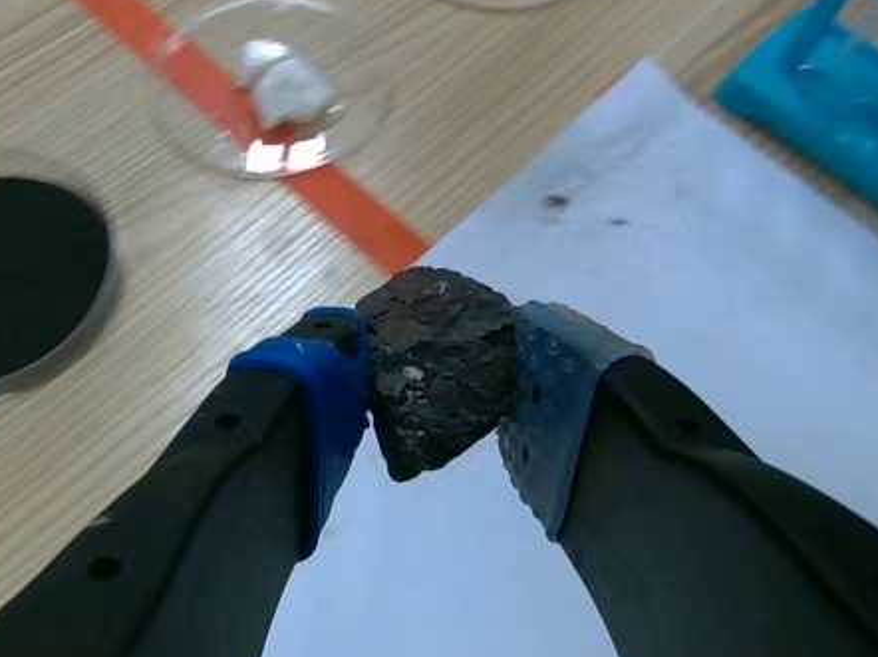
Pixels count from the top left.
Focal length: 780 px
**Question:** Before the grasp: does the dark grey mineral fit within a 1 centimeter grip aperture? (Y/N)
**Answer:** N.

